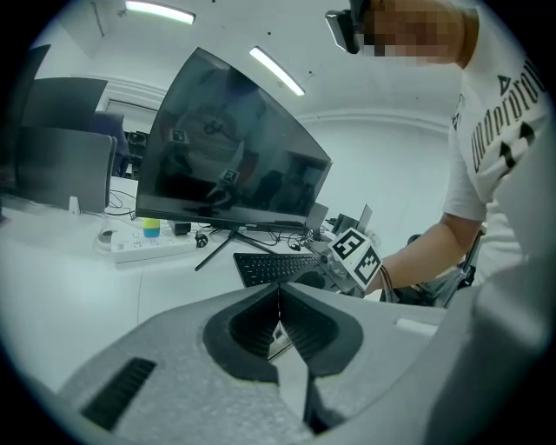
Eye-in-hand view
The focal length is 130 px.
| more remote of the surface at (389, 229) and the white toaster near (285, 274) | Not found. |
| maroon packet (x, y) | Not in this picture. |
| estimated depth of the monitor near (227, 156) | 0.3 m. |
